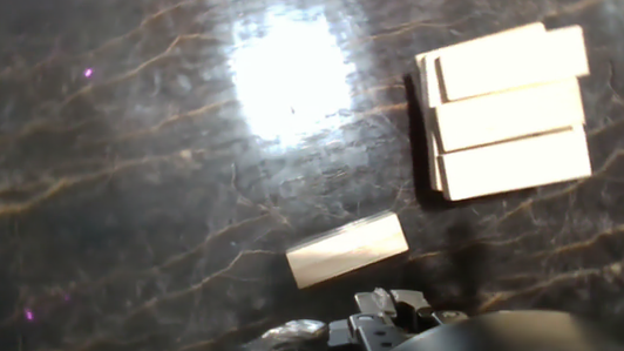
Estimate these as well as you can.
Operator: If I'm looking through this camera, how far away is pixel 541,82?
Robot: About 28.6cm
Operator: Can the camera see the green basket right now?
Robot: No
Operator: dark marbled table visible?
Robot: Yes
